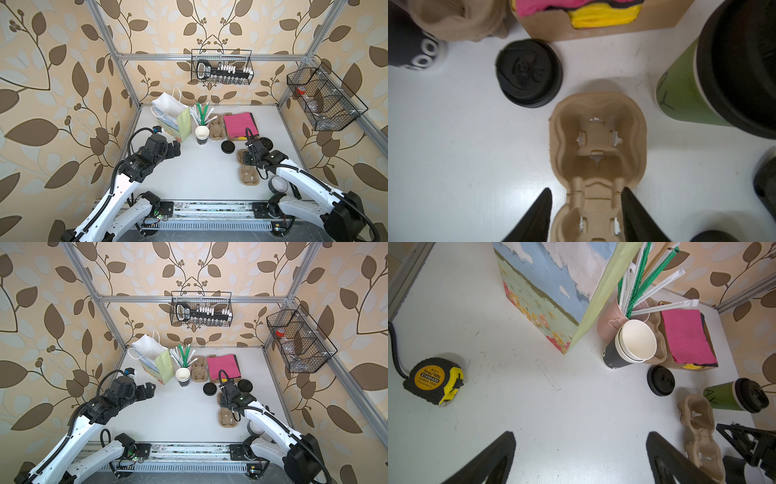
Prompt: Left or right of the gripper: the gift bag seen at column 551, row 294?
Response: left

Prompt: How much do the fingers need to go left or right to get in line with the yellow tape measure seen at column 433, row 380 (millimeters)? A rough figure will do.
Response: 259 left

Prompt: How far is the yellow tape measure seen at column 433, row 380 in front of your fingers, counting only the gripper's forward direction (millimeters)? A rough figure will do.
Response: 142

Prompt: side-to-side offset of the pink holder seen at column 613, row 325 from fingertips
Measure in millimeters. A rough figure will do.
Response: 84 right

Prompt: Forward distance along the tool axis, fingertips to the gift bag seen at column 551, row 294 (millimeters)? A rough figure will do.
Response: 190

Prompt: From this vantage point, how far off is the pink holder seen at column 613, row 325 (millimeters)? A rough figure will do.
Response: 347

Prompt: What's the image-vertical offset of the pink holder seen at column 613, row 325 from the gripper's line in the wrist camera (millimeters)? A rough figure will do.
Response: 13 up

